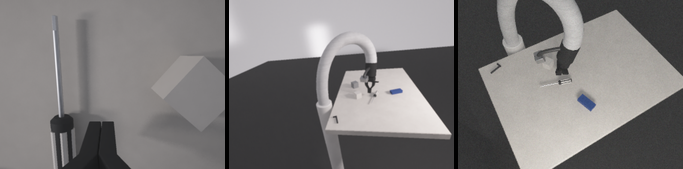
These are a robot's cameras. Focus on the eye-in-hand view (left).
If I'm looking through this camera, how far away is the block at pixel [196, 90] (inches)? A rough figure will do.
4 inches
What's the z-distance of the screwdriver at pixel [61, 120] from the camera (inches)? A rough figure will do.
5 inches
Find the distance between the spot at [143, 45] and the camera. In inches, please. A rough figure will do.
5 inches
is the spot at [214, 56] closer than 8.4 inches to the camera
yes
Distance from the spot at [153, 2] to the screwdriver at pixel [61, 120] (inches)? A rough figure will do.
4 inches
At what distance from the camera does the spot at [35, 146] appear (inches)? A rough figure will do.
6 inches
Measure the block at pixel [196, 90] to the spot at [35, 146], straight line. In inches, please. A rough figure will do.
6 inches
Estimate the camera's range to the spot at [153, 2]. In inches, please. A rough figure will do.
5 inches
